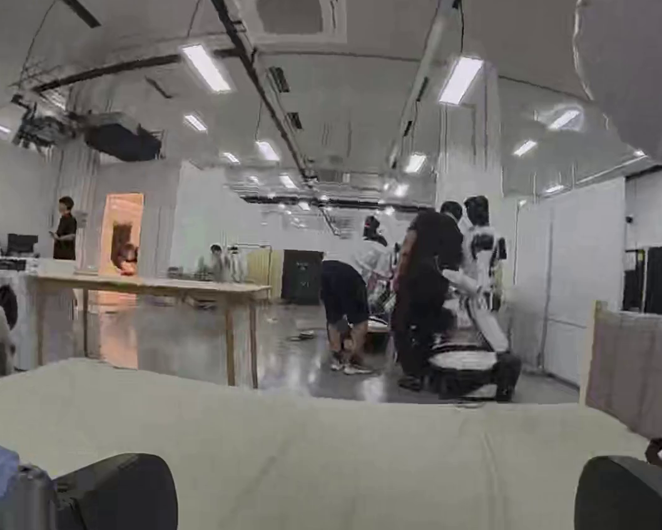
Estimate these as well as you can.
Question: Which is nearer to us in this shot, the spot at pixel x=432, y=506 or the spot at pixel x=278, y=16?
Answer: The spot at pixel x=432, y=506 is nearer the lens.

Question: Give me the range from the camera to the spot at pixel x=465, y=247. Round it.
Answer: The depth is 8 feet.

Question: how far apart the spot at pixel x=443, y=6 and the spot at pixel x=465, y=247
Round it.
Answer: Somewhere around 11 feet.

Question: Which one is more in the foreground, the spot at pixel x=351, y=220 or the spot at pixel x=448, y=509?
Answer: Looks like the spot at pixel x=448, y=509.

Question: Please give distance of the spot at pixel x=278, y=16 from the spot at pixel x=351, y=220. Round it.
Answer: Estimated: 18 feet.

Question: What depth does the camera see the spot at pixel x=443, y=6 at? Round it.
Answer: I'd say 11 feet.

Question: What's the camera's distance to the spot at pixel x=618, y=240? Round it.
Answer: Around 7 feet.

Question: Find the real distance, not the image one, between the spot at pixel x=432, y=506 and the spot at pixel x=618, y=240. Round it.
Answer: I'd say 9 feet.

